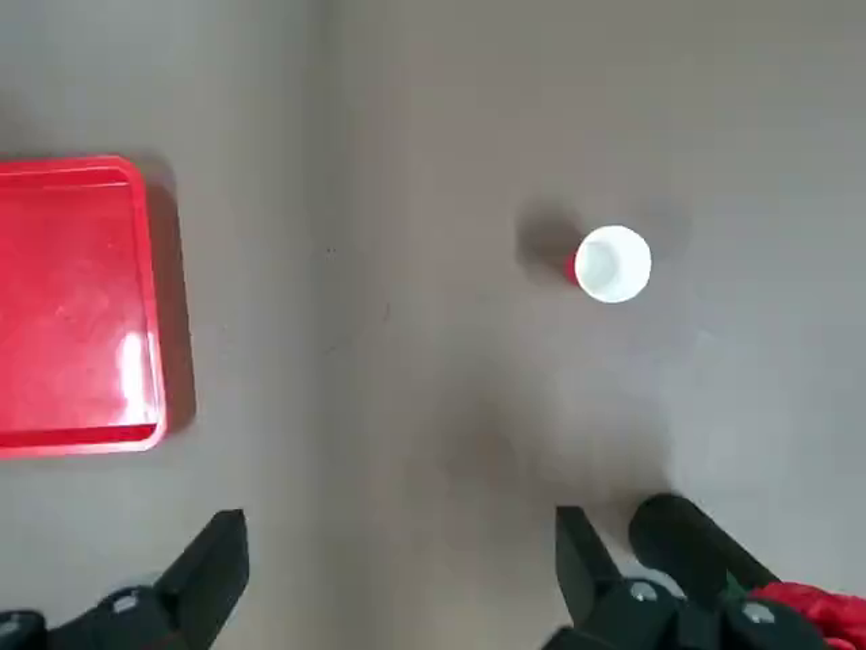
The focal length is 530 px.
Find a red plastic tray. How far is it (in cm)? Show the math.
Pixel: (83, 389)
Opposite edges: (83, 159), (83, 452)
Size in the image = 452 - 159 = 293 px
Actual size ≈ 33.0 cm
Distance = focal length × actual size / size in the image = 530 × 33.0 / 293 = 59.7 cm
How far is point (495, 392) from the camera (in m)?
0.61
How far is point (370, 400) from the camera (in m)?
0.61
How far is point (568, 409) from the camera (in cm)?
61.2
